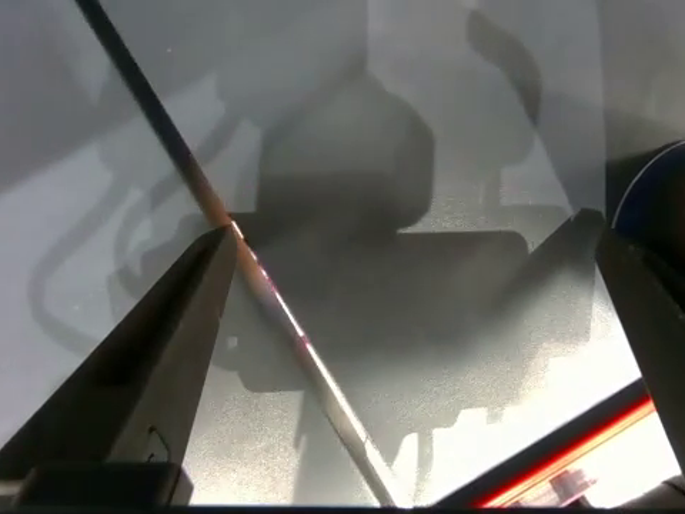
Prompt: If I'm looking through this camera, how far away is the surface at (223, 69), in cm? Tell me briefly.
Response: The camera is separated from the surface at (223, 69) by 13 centimetres.

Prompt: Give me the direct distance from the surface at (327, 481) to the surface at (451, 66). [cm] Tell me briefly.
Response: The distance of the surface at (327, 481) from the surface at (451, 66) is about 13 centimetres.

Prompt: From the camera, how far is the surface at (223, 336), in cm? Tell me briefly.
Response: Measured from the camera, the surface at (223, 336) is 14 centimetres away.

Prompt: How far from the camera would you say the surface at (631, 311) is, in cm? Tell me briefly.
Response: Along the camera's viewing axis, the surface at (631, 311) is 11 centimetres out.

